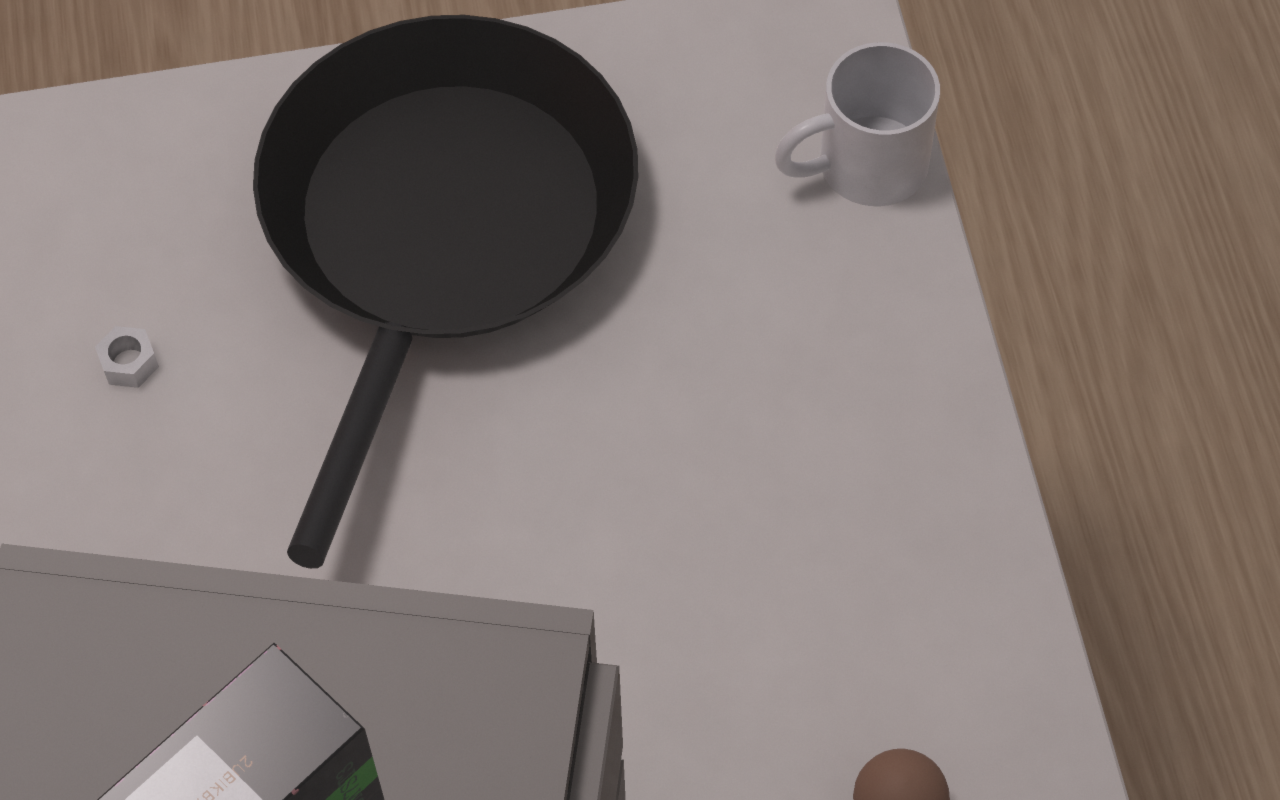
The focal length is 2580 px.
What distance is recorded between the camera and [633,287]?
63.62 inches

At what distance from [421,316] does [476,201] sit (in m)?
0.091

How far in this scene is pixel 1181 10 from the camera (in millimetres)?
2858

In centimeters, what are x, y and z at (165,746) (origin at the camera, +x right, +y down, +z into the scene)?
(-13.7, 10.0, 74.4)

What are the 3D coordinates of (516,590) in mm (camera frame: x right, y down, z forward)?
(-72, 112, 1515)

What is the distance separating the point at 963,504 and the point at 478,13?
1464mm

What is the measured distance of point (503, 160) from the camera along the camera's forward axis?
165.9 cm

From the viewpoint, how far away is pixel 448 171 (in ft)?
5.432

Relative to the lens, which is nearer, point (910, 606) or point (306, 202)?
point (910, 606)

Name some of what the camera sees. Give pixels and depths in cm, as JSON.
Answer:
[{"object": "mug", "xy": [876, 103], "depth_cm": 166.0}, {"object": "nut", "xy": [121, 344], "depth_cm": 159.1}]

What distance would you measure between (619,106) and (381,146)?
16.0 centimetres

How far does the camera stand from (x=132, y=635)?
0.966m

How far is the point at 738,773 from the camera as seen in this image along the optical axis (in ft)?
4.782

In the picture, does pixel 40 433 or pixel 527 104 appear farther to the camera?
pixel 527 104

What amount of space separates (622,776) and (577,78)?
694 millimetres

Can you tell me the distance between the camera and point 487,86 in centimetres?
168.6

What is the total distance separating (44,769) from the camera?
94.1 cm

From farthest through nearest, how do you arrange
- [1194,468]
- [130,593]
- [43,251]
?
1. [1194,468]
2. [43,251]
3. [130,593]
